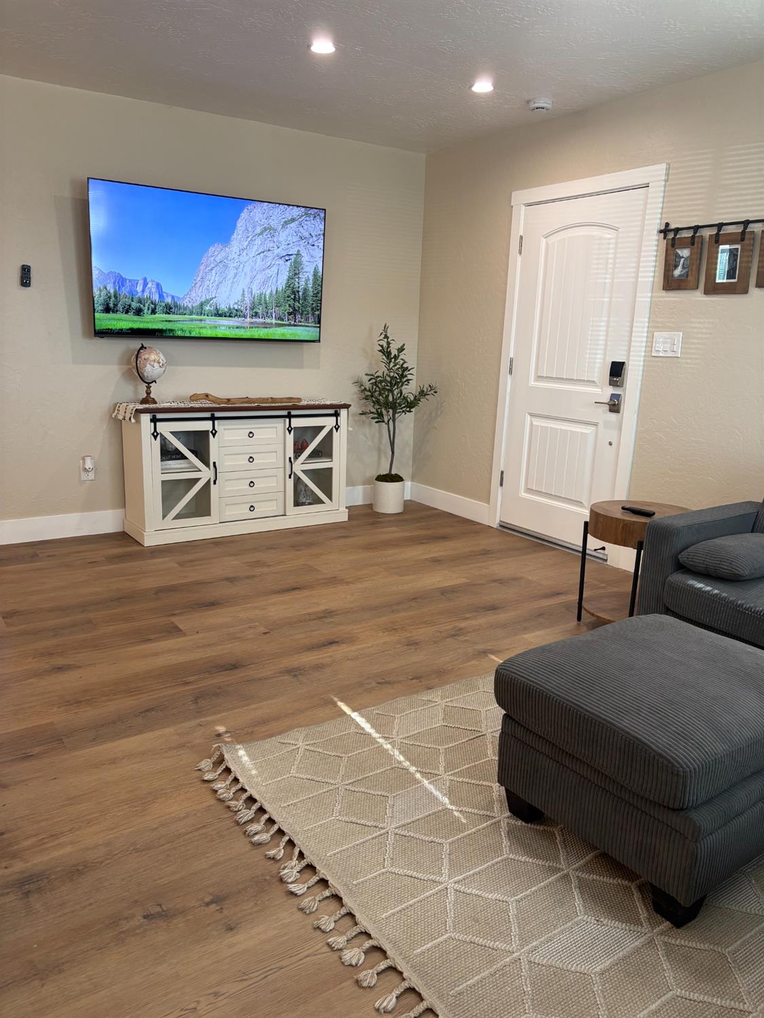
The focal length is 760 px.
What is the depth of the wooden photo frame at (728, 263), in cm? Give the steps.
Endpoints: (728, 231), (728, 295)
True size ≈ 29.1 cm
Size in the image = 295 − 231 = 64 px
Distance = focal length × true size ÷ size in the image = 760 × 29.1 ÷ 64 = 345.6 cm
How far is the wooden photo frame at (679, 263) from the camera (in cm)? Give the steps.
Endpoints: (684, 235), (680, 291)
True size ≈ 26.8 cm
Size in the image = √((684 − 680)² + (291 − 235)²) = 56 px
Distance = focal length × true size ÷ size in the image = 760 × 26.8 ÷ 56 = 363.7 cm
